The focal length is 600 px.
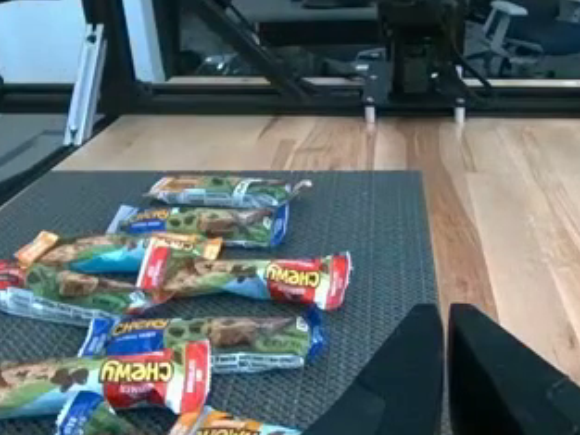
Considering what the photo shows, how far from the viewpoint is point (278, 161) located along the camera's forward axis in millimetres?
610

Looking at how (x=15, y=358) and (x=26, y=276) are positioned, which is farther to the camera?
(x=26, y=276)

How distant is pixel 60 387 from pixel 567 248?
0.344m

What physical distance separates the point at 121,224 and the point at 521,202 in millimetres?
327

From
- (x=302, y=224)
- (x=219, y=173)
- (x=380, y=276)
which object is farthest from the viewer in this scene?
(x=219, y=173)

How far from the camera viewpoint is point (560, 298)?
371 millimetres

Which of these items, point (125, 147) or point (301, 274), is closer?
point (301, 274)

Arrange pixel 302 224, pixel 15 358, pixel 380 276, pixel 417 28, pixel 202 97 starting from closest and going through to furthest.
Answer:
1. pixel 15 358
2. pixel 380 276
3. pixel 302 224
4. pixel 417 28
5. pixel 202 97

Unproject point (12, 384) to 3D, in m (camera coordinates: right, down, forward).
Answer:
(-0.135, 0.082, 0.316)

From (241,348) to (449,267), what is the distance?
174 mm

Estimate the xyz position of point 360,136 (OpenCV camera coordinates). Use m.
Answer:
(0.080, -0.091, 0.664)

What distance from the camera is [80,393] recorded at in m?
0.302

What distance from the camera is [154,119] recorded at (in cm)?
76.4

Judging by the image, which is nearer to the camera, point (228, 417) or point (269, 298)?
point (228, 417)

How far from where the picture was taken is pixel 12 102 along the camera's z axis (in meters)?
0.824

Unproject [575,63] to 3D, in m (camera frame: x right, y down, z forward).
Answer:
(1.475, -0.800, 2.907)

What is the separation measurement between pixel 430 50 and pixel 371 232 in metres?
0.316

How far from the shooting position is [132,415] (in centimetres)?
30.8

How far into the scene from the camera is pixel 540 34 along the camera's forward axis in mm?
2987

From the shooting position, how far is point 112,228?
474 mm

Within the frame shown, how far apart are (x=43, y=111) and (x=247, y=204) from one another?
1.467 ft

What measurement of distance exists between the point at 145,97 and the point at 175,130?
0.099 metres

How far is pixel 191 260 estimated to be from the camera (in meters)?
0.401
